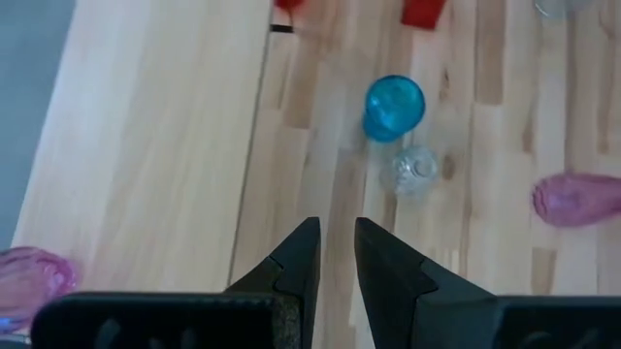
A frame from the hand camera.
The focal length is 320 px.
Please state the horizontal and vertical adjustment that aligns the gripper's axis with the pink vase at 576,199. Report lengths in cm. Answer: Right by 31.8 centimeters; down by 10.2 centimeters
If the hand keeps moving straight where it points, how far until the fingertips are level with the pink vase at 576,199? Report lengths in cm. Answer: About 25.9 centimeters
